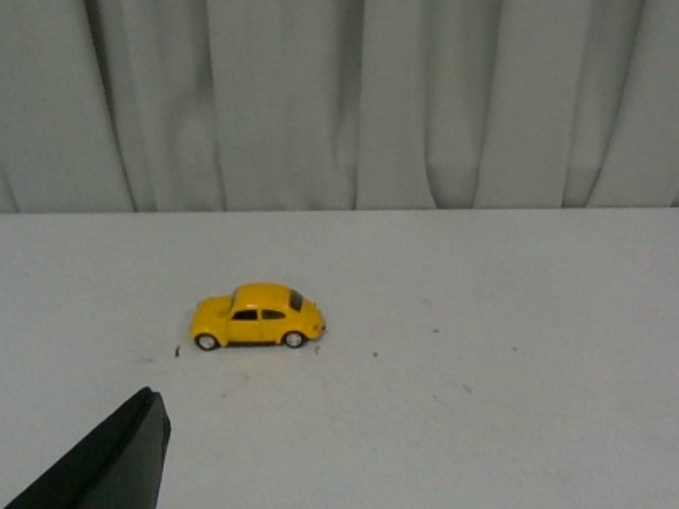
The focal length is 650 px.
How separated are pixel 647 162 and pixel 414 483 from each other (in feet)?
1.391

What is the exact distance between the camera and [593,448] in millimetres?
418

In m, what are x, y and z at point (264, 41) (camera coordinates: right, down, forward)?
(-0.065, -0.186, 0.560)

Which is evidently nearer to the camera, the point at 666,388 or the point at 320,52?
the point at 666,388

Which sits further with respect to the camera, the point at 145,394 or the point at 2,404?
the point at 2,404

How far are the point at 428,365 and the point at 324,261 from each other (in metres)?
0.175

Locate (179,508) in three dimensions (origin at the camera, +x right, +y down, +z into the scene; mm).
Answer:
(-94, 150, 381)

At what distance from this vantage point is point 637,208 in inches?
27.51

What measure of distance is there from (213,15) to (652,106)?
0.411 meters

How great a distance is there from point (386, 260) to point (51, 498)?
556mm

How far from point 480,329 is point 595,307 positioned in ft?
0.368

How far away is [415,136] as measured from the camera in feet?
2.023

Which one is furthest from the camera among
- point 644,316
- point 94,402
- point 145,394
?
point 644,316

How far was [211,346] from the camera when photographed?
496mm

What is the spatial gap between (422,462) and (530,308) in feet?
0.659

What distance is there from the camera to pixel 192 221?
2.260 feet

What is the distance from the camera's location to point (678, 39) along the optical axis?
562mm

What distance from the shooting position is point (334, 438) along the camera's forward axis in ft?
1.398

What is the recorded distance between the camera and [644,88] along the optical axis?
0.594 meters

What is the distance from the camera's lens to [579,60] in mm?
572

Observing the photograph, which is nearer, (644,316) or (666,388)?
(666,388)

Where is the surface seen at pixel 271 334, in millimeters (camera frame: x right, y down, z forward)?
(-51, 60, 484)

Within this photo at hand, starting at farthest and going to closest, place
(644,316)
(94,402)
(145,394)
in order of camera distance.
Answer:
(644,316), (94,402), (145,394)
